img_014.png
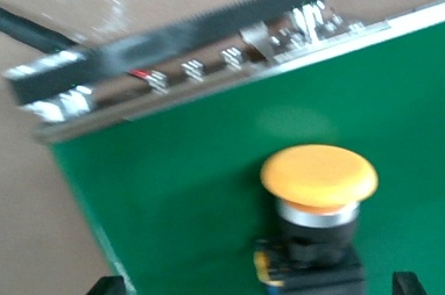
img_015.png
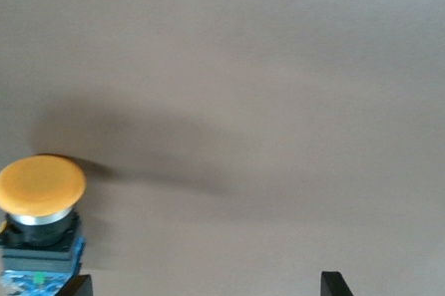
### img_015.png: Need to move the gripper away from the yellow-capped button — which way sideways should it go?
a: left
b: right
b

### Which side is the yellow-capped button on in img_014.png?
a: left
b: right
b

